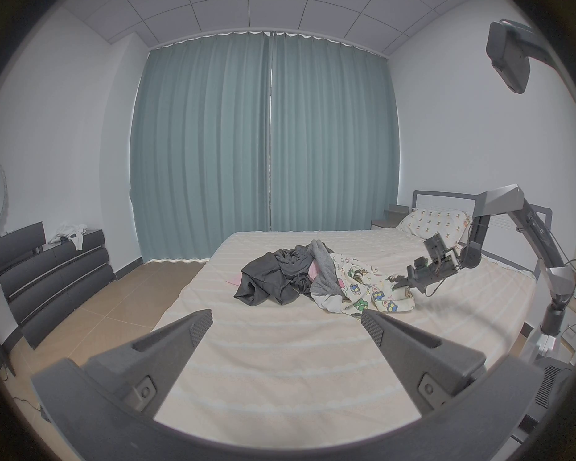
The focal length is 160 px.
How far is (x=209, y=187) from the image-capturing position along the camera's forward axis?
4.961ft

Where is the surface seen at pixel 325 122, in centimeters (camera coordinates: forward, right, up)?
(152.0, 40.6, 117.8)

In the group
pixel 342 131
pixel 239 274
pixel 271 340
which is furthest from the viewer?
pixel 342 131

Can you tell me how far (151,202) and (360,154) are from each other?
2.440 metres

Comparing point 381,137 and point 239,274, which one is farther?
point 381,137

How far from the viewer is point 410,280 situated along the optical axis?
1.291 feet

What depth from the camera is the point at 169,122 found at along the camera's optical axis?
1.265 meters

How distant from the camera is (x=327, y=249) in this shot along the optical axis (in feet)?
2.409

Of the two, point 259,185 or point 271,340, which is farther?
point 259,185

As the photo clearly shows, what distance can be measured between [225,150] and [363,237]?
152.6 cm

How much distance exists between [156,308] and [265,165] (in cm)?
157.9

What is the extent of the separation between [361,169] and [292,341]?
188.3 cm

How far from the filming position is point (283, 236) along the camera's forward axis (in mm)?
1267

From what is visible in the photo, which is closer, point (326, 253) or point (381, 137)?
point (326, 253)

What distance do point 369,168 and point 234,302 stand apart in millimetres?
1971

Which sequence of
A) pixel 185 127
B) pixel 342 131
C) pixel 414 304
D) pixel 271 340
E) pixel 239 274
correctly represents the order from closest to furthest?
pixel 271 340 < pixel 414 304 < pixel 239 274 < pixel 185 127 < pixel 342 131

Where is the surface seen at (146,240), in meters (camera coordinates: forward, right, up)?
(1.526, -1.701, -0.121)

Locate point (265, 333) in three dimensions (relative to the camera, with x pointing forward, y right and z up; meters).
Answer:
(0.363, -0.058, -0.265)

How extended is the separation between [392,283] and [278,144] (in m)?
1.542

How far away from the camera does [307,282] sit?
0.546 m

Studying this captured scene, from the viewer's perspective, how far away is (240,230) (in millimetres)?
1648

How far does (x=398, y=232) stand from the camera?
138.9 centimetres

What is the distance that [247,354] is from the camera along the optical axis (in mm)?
294
